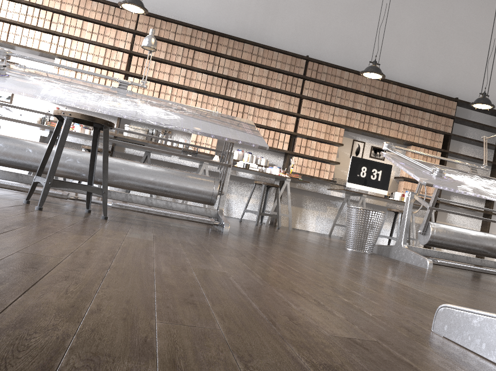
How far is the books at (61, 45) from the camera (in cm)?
642.1
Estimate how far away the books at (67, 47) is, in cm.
644.4
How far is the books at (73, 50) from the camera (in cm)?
646.6
